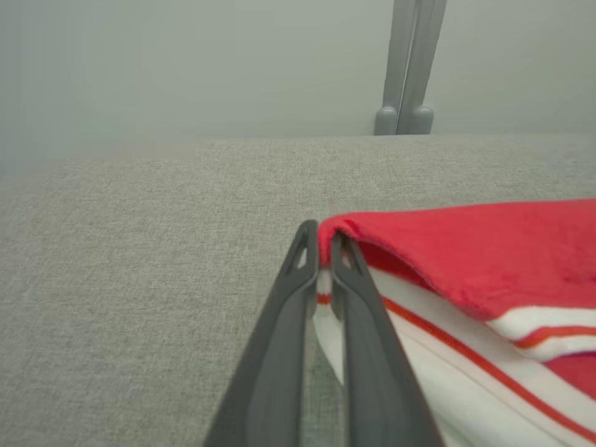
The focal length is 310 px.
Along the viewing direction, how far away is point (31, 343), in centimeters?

14.8 cm

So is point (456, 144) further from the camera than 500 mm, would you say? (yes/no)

no

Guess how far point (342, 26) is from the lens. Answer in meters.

0.434 m

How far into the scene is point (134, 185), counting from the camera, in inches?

8.9 in

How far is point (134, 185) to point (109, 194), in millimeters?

17 mm

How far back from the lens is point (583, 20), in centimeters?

39.0 cm

